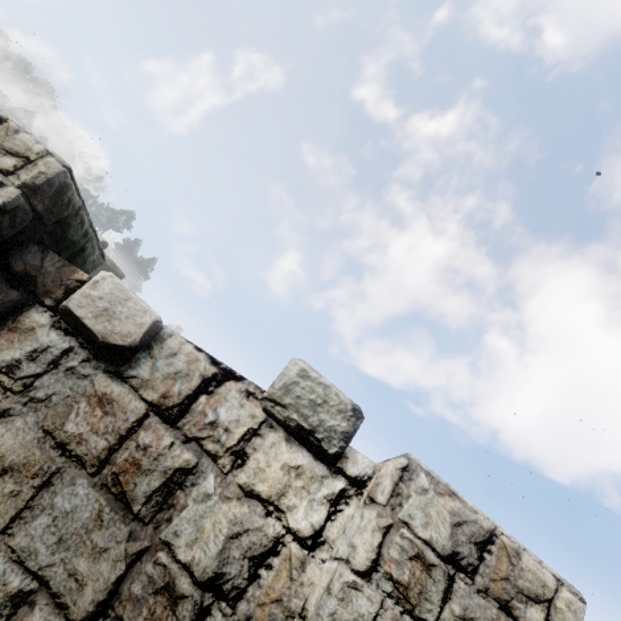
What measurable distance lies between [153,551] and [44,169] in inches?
100

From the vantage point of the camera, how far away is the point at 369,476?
2.88 m

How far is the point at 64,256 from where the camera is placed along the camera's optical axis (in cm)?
358

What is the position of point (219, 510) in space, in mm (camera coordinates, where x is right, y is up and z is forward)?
(-533, -1183, 2640)

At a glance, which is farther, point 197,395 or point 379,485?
point 197,395

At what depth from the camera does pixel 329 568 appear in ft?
8.19

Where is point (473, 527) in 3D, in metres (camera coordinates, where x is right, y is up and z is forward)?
(0.95, -1.25, 2.49)

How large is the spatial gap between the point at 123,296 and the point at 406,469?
2187mm

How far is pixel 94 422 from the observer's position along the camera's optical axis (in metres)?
2.72

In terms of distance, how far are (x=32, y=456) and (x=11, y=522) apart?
0.33m

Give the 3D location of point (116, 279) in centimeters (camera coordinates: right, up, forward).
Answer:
(-137, 23, 307)

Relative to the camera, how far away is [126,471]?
2.64 m

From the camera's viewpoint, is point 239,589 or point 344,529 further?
point 344,529

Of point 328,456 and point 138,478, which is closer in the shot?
point 138,478

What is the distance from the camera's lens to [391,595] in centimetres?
227

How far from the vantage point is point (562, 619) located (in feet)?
7.80

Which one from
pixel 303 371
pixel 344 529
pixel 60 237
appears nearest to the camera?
pixel 344 529

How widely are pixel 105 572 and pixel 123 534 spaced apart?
7.3 inches

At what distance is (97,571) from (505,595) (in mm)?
2213

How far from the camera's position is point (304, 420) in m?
2.91

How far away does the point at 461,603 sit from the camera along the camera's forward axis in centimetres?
232

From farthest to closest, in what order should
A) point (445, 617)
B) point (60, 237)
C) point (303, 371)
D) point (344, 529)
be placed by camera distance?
point (60, 237) → point (303, 371) → point (344, 529) → point (445, 617)

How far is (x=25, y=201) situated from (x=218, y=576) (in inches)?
105
